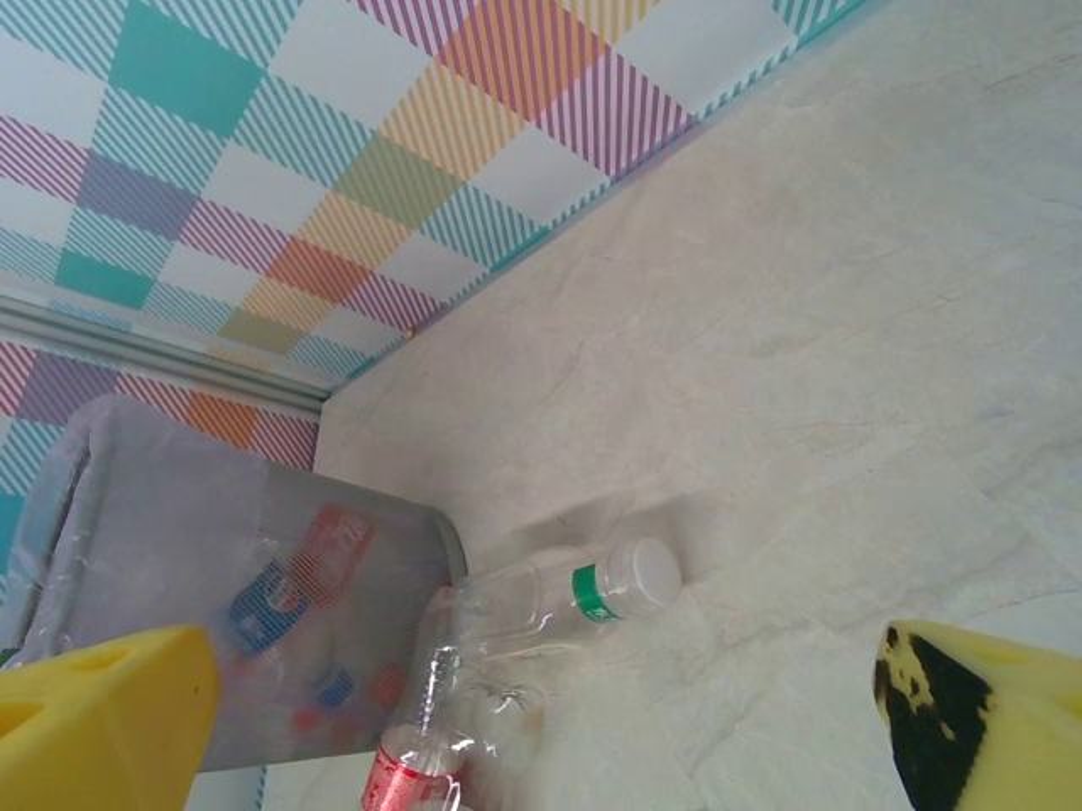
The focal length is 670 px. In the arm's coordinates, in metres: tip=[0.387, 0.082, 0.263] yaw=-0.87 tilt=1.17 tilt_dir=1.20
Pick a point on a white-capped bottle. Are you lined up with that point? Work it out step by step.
White-capped bottle: at (553, 600)
Where the gripper would land if lowered straight down: (1067, 714)
Gap right in the picture ≈ -0.224 m
Gap up in the picture ≈ 0.071 m
Picture right, in the arm's axes = (cos(yaw), sin(yaw)) = (cos(-0.87), sin(-0.87)) = (0.645, -0.764)
Picture up, in the arm's axes = (-sin(yaw), cos(yaw)) = (0.764, 0.645)
Move = gap right * picture right + gap up * picture up = -0.224 * (0.645, -0.764) + 0.071 * (0.764, 0.645) = (-0.090, 0.217) m
Target = tip + move = (0.387, 0.082) + (-0.090, 0.217) = (0.297, 0.299) m
Length of the move = sqrt((-0.090)^2 + 0.217^2) = 0.235 m
Lined up (within 0.02 m)? 0.235 >= 0.02, so no
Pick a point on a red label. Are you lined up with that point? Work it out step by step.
Red label: at (335, 541)
Where the gripper would land if lowered straight down: (1067, 714)
Gap right in the picture ≈ -0.385 m
Gap up in the picture ≈ 0.131 m
Picture right, in the arm's axes = (cos(yaw), sin(yaw)) = (cos(-0.87), sin(-0.87)) = (0.645, -0.764)
Picture up, in the arm's axes = (-sin(yaw), cos(yaw)) = (0.764, 0.645)
Move = gap right * picture right + gap up * picture up = -0.385 * (0.645, -0.764) + 0.131 * (0.764, 0.645) = (-0.148, 0.379) m
Target = tip + move = (0.387, 0.082) + (-0.148, 0.379) = (0.239, 0.461) m
Length of the move = sqrt((-0.148)^2 + 0.379^2) = 0.407 m
Lined up (within 0.02 m)? 0.407 >= 0.02, so no
